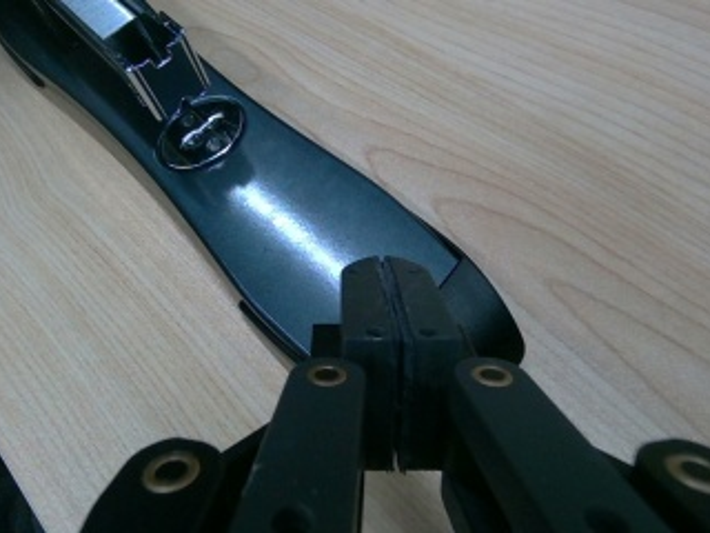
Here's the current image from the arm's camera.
Between the spot at (706,420) and the spot at (427,451), the nearer to the camera turns out to be the spot at (427,451).
Looking through the camera, the spot at (289,152) is about 0.139 m away.
The estimated depth of the spot at (424,320) from the camera is 0.077 m.
The spot at (38,83) sits 0.180 m from the camera.
In this image, the depth of the spot at (138,314) is roughly 0.138 m.
The actual distance between the spot at (38,83) and the spot at (424,320) is close to 0.185 m.
Measured in 3D, the distance from the spot at (289,152) to the spot at (427,451) is 0.094 m.
The spot at (138,314) lies at a distance from the spot at (7,83) of about 0.124 m.
